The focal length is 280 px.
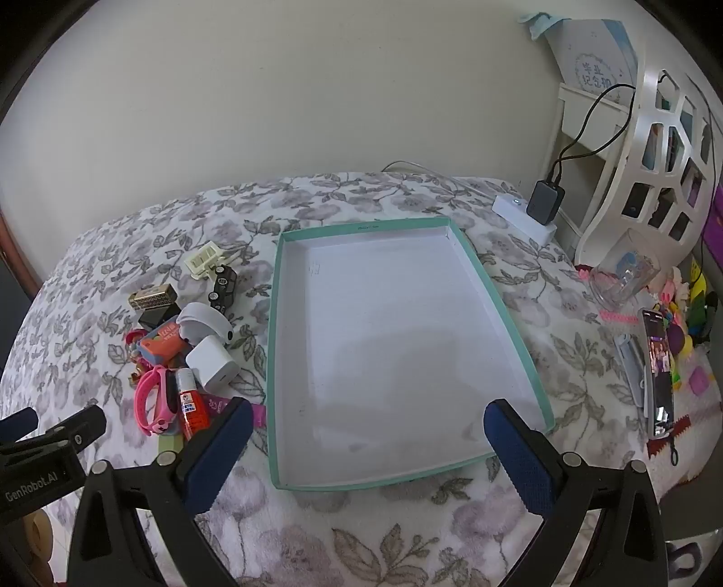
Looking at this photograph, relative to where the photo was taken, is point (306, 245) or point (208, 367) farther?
point (306, 245)

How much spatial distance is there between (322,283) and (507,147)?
20.71 inches

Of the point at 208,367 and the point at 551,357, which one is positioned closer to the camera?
the point at 208,367

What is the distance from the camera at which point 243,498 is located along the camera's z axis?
0.180 metres

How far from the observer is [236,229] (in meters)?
0.403

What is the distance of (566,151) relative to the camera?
1.473 ft

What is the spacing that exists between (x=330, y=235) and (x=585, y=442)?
1.285ft

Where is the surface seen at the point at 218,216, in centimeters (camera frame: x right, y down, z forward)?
(-27.2, -18.6, 43.6)

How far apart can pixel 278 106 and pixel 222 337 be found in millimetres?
473

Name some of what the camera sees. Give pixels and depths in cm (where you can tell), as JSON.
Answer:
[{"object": "black charger", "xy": [545, 203], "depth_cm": 34.1}, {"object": "phone", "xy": [658, 365]}, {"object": "clear cup", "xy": [625, 276]}]

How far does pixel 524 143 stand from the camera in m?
0.466

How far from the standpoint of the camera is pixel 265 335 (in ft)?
0.925

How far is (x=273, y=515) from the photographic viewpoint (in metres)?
0.174

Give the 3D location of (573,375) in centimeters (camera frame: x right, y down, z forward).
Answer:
(23.1, 6.4, 24.3)

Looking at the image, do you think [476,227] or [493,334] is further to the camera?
[476,227]

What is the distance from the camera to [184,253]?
37.1cm

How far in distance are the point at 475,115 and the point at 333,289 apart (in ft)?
1.588

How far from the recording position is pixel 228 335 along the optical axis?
0.267 m
